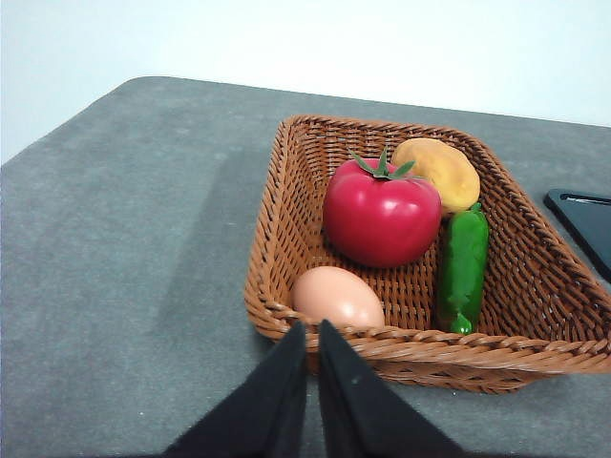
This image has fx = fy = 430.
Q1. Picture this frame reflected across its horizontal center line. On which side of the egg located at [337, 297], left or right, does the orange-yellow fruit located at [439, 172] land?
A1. right

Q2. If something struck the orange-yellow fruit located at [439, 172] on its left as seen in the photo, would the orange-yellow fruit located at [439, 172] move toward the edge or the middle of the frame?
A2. the edge

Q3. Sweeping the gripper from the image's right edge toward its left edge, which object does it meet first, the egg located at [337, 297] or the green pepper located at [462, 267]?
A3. the green pepper

